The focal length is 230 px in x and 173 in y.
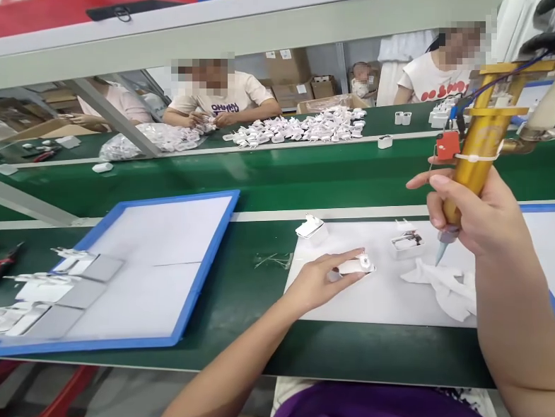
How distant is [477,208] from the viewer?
0.487ft

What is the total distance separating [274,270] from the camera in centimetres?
46.8

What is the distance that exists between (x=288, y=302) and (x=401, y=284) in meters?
0.191

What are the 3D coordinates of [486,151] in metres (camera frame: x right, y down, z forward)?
(0.158, -0.058, 0.141)

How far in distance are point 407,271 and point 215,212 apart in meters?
0.472

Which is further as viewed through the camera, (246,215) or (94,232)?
(94,232)

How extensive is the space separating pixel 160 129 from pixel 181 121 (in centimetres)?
10.3

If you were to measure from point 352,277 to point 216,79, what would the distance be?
3.789 feet

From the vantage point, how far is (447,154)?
16.1cm

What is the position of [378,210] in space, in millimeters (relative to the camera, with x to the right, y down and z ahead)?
(235, 7, 497)

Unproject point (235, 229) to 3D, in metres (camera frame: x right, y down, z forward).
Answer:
(-0.090, 0.065, 0.593)

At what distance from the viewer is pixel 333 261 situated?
32.5 cm

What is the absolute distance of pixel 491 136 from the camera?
134mm

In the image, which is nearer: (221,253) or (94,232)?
(221,253)

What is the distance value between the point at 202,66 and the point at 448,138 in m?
1.136

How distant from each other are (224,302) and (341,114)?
0.946 m

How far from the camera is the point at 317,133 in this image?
0.843m

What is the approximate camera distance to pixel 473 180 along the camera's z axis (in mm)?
158

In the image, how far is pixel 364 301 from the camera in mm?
344

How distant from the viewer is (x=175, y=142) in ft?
3.524
